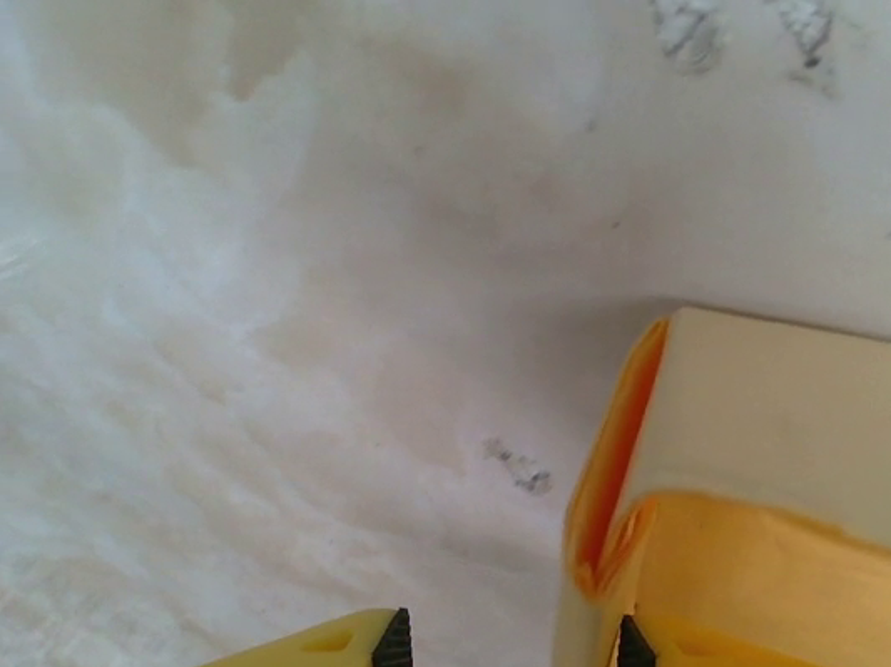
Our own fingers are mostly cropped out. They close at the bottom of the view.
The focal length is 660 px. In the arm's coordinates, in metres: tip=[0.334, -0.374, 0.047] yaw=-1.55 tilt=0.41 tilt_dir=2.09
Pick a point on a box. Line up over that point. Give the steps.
Box: at (856, 435)
Spot straight below the gripper: (573, 513)
Error right in the picture: about 0.035 m
Error up in the picture: about 0.034 m
Picture right, in the arm's axes = (cos(yaw), sin(yaw)) = (cos(-1.55), sin(-1.55)) = (0.021, -1.000)
Picture up, in the arm's axes = (-sin(yaw), cos(yaw)) = (1.000, 0.021)
Move = error right * picture right + error up * picture up = 0.035 * (0.021, -1.000) + 0.034 * (1.000, 0.021) = (0.035, -0.034) m
Target = tip + move = (0.334, -0.374) + (0.035, -0.034) = (0.369, -0.408) m
Distance to move = sqrt(0.035^2 + (-0.034)^2) = 0.049 m
Lined up before moving (within 0.02 m)? 0.049 >= 0.02, so no
